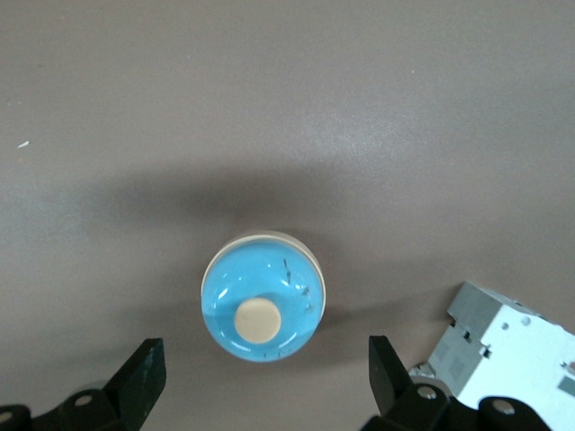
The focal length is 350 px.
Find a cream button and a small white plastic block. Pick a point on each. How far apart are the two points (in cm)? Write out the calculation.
Cream button: pixel (262, 304), depth ~ 14.7 cm
Small white plastic block: pixel (512, 351), depth ~ 15.5 cm
Gap in the image plane ~ 11.4 cm
Depth gap = 15.5 - 14.7 = 0.8 cm
Total distance = sqrt(gap in the image plane**2 + depth gap**2) = sqrt(11.4**2 + 0.8**2) = 11.4 cm
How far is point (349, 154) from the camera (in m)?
0.179
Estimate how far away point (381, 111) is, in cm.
17.6
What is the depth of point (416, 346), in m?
0.191
